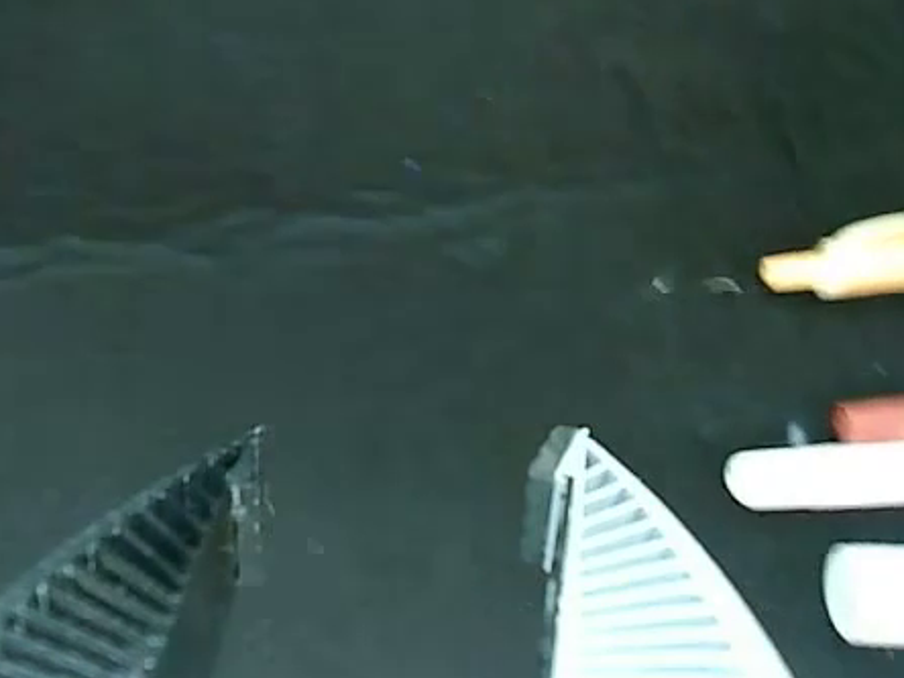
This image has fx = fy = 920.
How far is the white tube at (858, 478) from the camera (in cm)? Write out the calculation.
Actual span ≈ 1.5 cm
Opposite edges: (857, 442), (859, 507)
Span in pixels = sqrt((859 - 857)^2 + (507 - 442)^2) = 65 px
Distance from the camera = focal length * actual span / span in pixels = 920 * 1.5 / 65 = 21.2 cm
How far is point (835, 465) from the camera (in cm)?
21.0
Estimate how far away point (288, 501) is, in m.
0.230
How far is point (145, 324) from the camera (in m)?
0.228
